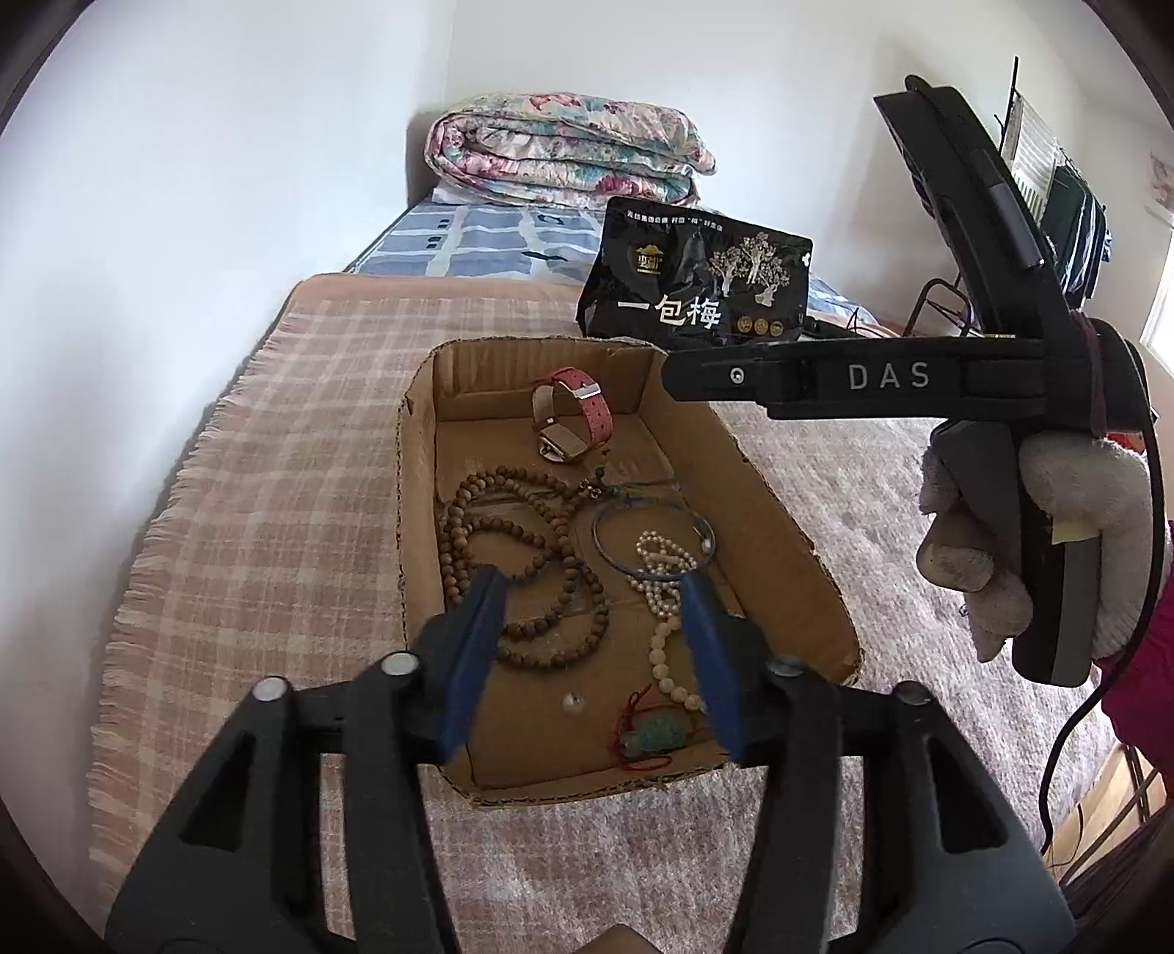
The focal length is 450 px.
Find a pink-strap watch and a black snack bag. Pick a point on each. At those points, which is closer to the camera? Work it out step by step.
Pink-strap watch: pixel (560, 445), depth ≈ 28.9 cm
Black snack bag: pixel (674, 276), depth ≈ 39.2 cm
Comparison: 28.9 < 39.2
Answer: pink-strap watch
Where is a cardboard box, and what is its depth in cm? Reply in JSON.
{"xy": [467, 402], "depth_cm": 30.7}
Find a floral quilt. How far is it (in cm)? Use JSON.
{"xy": [569, 150], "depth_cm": 92.5}
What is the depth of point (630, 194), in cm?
102.5
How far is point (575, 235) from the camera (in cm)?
79.9
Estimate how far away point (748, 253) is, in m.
0.391
